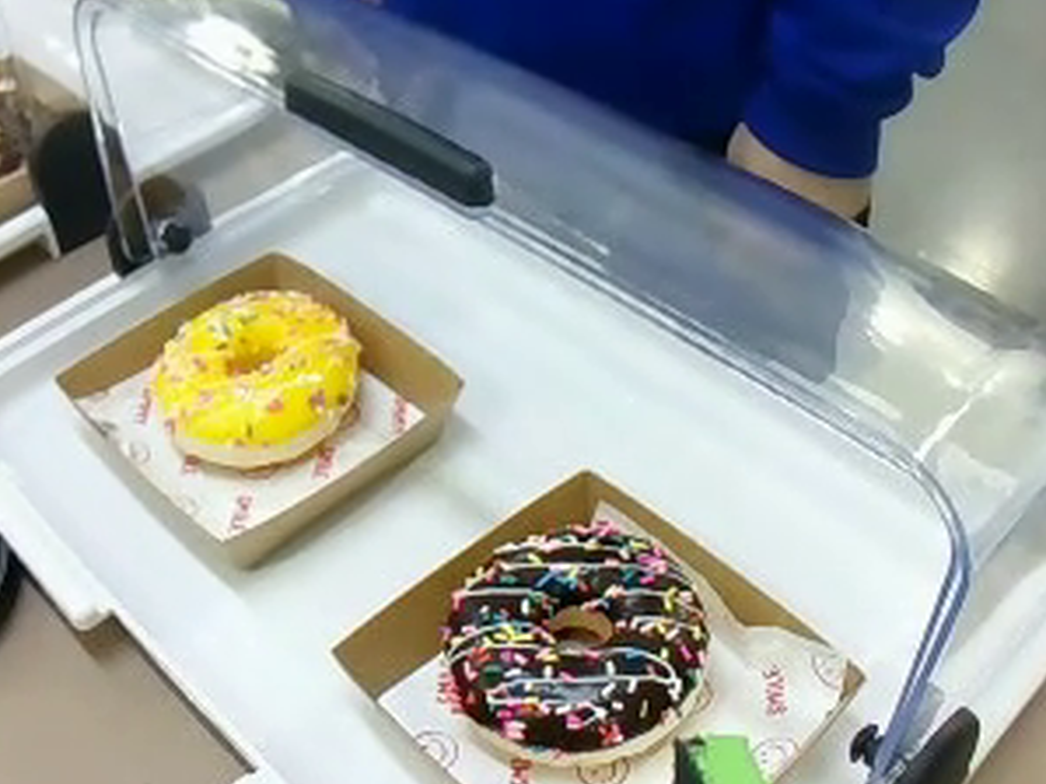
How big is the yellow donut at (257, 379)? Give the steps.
True size ~ 8.9 cm
Edge pixels: (165, 422), (350, 339)
Size in the image = sqrt((350 - 165)**2 + (422 - 339)**2) = 203 px
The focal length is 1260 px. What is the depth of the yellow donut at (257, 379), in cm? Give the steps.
Depth = focal length * true size / size in the image = 1260 * 8.9 / 203 = 55.2 cm
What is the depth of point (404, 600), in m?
0.459
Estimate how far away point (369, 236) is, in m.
0.671
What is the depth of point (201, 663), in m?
0.479
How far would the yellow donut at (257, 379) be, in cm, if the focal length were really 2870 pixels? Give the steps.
Depth = focal length * true size / size in the image = 2870 * 8.9 / 203 = 125.8 cm
